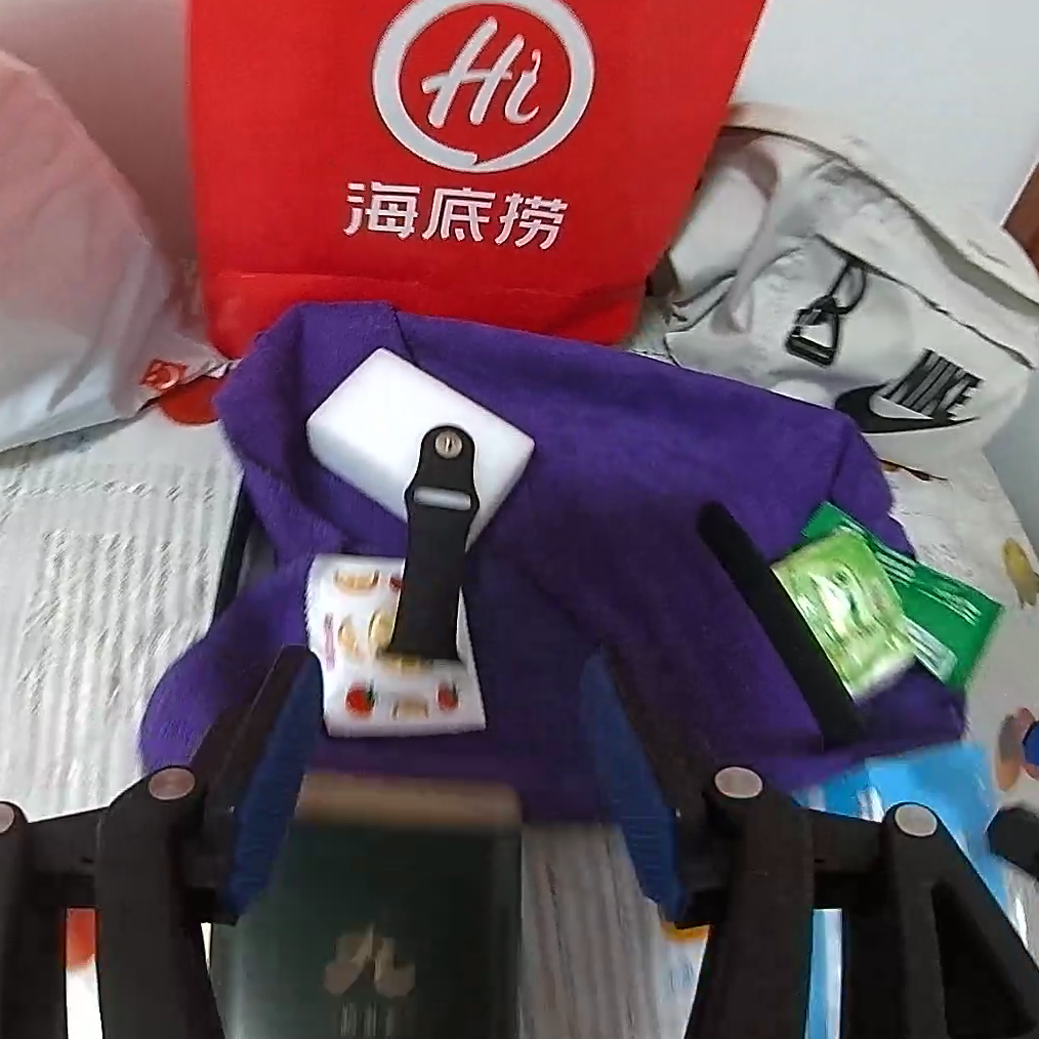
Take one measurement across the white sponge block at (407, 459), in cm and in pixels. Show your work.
True size: about 5.6 cm
Edges: (380, 504), (451, 388)
Size in the image = sqrt((451 - 380)^2 + (504 - 388)^2) = 136 px
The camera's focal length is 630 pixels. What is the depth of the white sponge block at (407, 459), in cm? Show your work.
Distance from the camera = focal length * true size / size in the image = 630 * 5.6 / 136 = 25.9 cm
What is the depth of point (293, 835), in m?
0.14
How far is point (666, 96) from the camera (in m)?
0.21
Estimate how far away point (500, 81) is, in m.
0.20
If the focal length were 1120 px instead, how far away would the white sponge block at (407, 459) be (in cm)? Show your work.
Distance from the camera = focal length * true size / size in the image = 1120 * 5.6 / 136 = 46.1 cm
